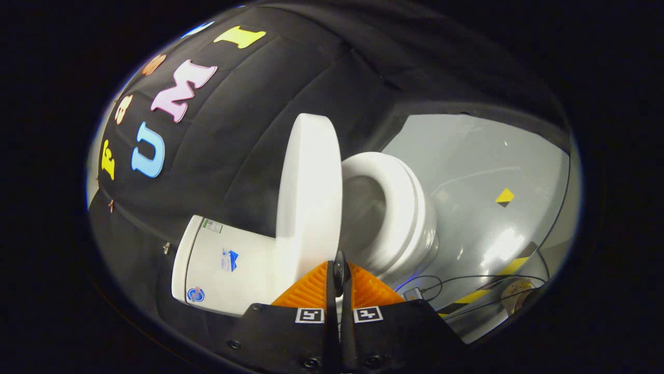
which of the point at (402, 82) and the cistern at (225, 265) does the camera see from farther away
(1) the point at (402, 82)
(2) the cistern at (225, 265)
(1)
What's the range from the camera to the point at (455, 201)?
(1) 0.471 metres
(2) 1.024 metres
(1)
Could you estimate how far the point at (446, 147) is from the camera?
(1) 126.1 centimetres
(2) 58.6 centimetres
(2)
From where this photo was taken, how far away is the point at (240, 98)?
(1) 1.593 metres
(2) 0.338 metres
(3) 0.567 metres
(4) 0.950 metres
(3)
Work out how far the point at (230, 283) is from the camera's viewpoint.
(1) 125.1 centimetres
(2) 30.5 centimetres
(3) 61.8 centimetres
(2)
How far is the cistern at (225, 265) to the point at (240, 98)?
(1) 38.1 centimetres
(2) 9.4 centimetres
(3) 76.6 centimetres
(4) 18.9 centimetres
(3)
